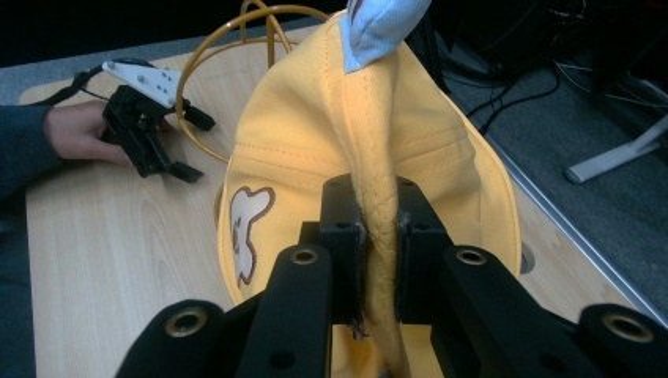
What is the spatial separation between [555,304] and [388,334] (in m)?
0.41

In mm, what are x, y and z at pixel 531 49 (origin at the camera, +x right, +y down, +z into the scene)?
(915, -642, 1568)

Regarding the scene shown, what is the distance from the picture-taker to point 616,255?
1.17m

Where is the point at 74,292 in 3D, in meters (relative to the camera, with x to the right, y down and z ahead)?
(-0.275, 0.110, 0.361)

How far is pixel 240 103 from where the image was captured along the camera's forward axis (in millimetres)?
541

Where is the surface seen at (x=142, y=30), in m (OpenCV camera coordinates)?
(-0.756, -0.626, 1.346)

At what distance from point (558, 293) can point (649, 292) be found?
1048mm

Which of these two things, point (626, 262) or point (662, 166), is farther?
point (662, 166)

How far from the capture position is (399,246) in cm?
8.3

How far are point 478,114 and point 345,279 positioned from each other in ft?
5.21

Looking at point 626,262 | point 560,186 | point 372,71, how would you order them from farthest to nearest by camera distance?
point 560,186 > point 626,262 > point 372,71

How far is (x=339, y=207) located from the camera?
3.49 inches

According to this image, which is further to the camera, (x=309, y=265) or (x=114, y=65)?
(x=114, y=65)

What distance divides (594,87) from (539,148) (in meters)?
0.45

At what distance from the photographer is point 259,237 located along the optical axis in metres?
0.14

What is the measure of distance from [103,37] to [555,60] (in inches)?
81.19

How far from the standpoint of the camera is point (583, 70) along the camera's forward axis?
1739 millimetres

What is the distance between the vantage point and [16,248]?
0.41 metres

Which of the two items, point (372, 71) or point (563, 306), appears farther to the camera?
point (563, 306)

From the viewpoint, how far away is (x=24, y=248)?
408mm

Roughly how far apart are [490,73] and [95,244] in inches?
68.00

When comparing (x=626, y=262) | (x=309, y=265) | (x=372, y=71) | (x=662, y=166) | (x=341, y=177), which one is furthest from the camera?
(x=662, y=166)

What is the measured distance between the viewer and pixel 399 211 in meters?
0.09
